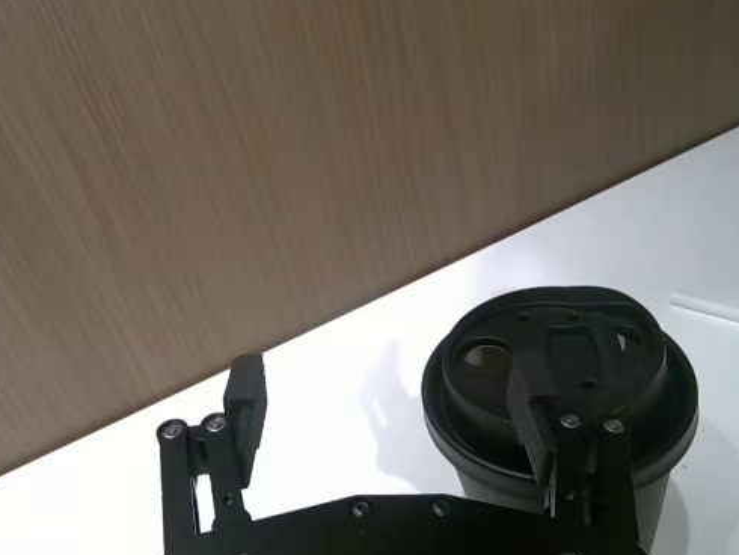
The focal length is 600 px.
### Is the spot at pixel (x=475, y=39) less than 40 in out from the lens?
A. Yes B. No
A

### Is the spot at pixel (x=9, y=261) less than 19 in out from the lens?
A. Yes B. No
A

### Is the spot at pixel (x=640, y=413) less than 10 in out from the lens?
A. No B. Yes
B

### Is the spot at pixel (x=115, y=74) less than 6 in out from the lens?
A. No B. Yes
A

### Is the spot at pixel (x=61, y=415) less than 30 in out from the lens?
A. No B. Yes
B

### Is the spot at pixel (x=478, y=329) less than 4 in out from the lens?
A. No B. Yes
A

